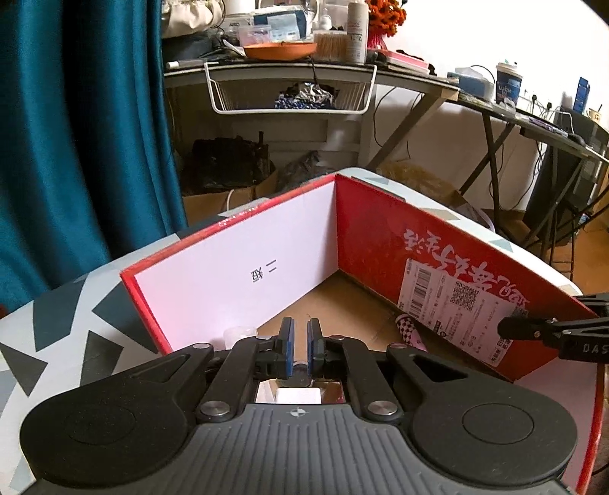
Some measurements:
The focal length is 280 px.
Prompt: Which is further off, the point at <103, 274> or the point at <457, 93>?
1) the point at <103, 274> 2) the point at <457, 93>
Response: 2

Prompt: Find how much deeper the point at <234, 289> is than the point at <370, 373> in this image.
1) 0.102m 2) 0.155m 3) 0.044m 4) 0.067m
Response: 2

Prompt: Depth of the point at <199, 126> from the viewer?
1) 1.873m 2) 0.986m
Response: 2

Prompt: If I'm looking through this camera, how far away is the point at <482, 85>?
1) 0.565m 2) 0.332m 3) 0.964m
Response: 1

